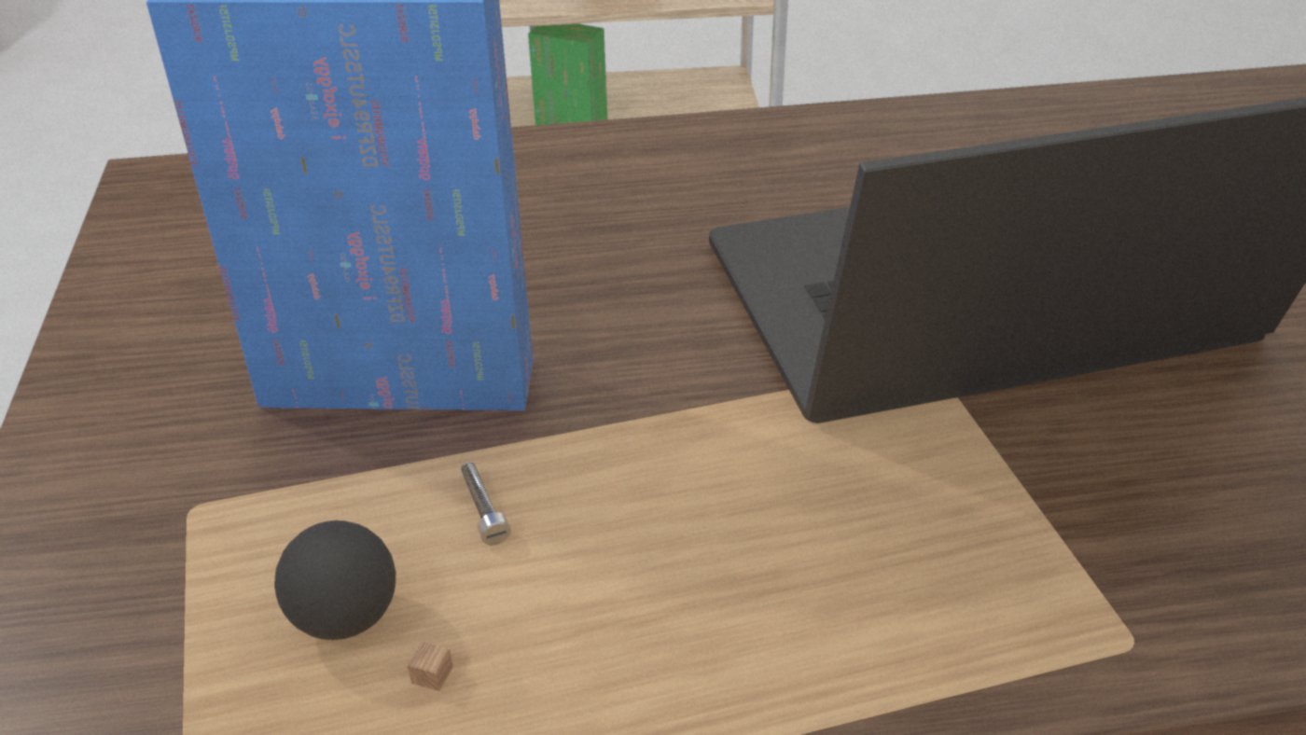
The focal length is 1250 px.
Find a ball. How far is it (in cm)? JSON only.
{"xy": [335, 580], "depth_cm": 67.3}
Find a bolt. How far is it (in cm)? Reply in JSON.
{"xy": [491, 520], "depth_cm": 76.1}
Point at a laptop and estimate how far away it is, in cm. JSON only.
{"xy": [1031, 260], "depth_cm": 77.3}
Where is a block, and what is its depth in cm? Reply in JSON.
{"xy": [430, 666], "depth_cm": 67.7}
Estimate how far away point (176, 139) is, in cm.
246.1
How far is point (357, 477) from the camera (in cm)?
81.9
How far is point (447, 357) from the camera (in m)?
0.842
